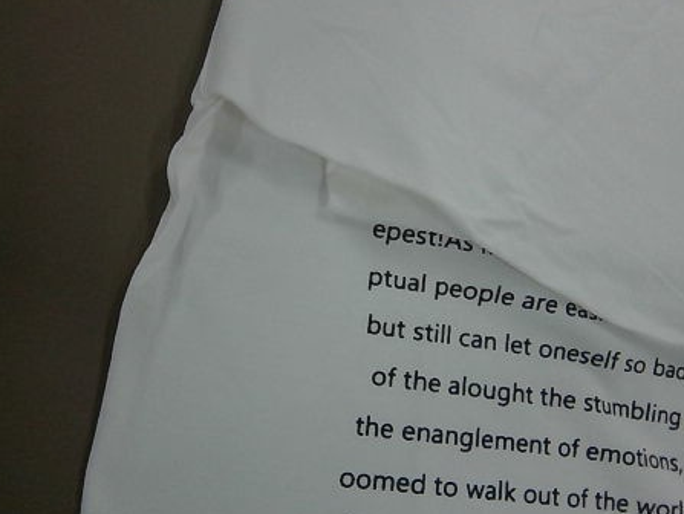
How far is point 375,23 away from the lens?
34.7cm

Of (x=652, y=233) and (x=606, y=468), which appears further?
(x=652, y=233)

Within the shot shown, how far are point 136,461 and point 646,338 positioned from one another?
25.1 centimetres

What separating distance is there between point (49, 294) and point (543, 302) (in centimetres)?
22.5

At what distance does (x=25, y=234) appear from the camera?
290 mm

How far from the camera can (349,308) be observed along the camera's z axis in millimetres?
319

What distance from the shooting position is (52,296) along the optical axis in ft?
0.949

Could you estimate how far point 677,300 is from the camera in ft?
1.208

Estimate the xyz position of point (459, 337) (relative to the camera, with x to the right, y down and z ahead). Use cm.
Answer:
(5.5, 3.7, 33.2)

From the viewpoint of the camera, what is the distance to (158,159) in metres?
0.309

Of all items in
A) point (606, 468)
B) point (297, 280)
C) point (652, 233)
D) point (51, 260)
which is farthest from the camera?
point (652, 233)

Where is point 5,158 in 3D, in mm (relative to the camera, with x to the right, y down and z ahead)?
(-140, -41, 292)

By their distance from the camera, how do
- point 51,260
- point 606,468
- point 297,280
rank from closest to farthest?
1. point 51,260
2. point 297,280
3. point 606,468

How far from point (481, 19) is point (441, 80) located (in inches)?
1.67

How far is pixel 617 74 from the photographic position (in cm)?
38.1

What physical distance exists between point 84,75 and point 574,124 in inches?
9.42

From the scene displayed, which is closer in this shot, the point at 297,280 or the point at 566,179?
the point at 297,280

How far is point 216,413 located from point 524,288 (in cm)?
15.6

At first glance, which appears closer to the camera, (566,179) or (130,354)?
(130,354)

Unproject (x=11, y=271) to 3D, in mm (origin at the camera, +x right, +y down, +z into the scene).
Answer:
(-135, 6, 286)

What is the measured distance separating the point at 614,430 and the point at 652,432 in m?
0.022

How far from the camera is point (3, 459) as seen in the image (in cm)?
27.5

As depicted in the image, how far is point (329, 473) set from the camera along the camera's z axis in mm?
306
